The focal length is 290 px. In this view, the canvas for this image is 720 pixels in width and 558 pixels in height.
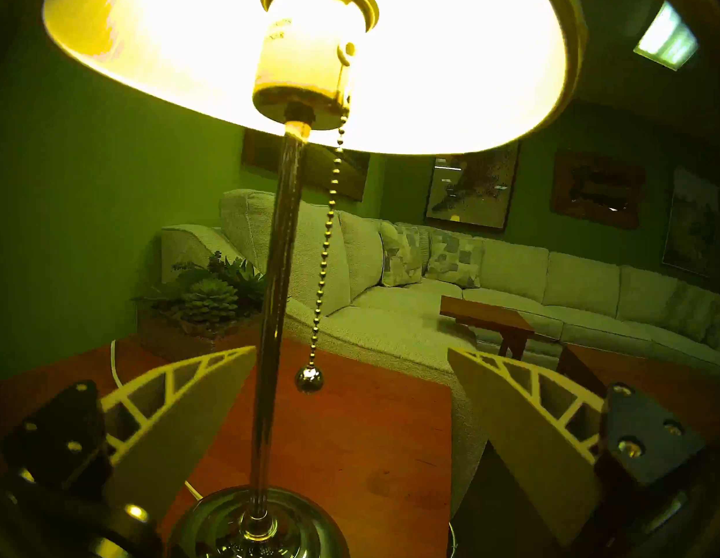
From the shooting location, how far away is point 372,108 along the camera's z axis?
0.178 m

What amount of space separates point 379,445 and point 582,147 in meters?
3.149

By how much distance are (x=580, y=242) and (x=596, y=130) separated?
1068 mm

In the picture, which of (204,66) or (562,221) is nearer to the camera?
(204,66)

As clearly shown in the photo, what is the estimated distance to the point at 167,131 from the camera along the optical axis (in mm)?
724

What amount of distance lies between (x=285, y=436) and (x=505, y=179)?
2.874 meters

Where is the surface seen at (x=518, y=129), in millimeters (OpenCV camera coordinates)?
(72, -68, 118)

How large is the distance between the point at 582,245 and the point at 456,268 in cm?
132.4

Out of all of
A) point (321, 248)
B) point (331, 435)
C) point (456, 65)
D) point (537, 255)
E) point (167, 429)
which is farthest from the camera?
point (537, 255)

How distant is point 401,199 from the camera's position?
9.564 feet

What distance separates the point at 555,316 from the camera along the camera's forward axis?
1.825 metres

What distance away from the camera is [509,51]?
92 mm

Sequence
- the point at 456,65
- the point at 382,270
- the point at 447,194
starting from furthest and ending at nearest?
the point at 447,194 > the point at 382,270 > the point at 456,65

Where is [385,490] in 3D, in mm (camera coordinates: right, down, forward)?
(29, 235, 292)

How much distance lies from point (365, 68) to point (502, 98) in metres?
0.083

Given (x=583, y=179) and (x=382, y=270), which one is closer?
(x=382, y=270)

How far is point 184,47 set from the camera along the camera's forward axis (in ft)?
0.440

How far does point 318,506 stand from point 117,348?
46.4 centimetres

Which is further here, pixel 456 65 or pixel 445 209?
pixel 445 209

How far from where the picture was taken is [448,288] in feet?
6.790

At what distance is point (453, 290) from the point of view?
203.8cm

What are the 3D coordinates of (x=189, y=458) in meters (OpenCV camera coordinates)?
(-0.048, 0.050, 0.070)

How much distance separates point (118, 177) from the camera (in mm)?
626
